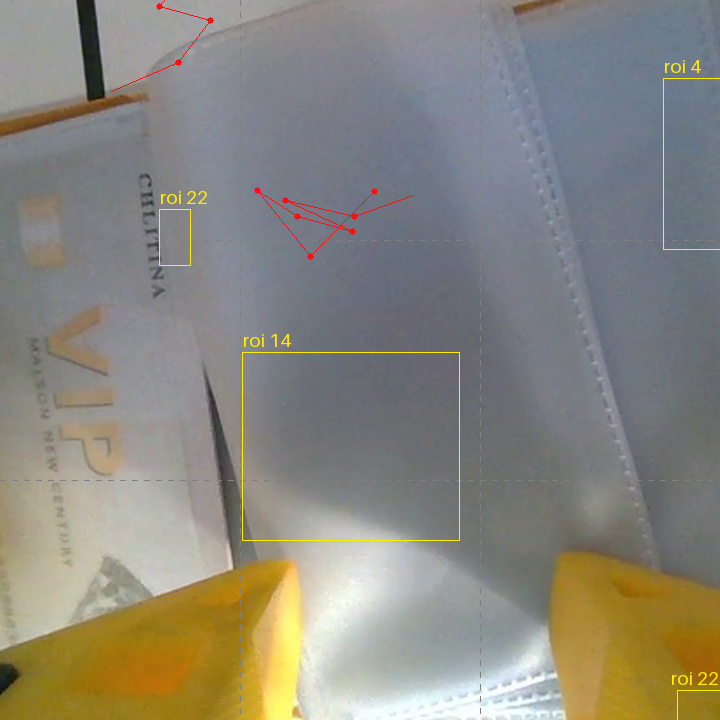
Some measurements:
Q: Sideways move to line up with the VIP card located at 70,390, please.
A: left: 5.9 centimetres
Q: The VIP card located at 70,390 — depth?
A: 11.4 centimetres
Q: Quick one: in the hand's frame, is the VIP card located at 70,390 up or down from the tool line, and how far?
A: up: 1.4 centimetres
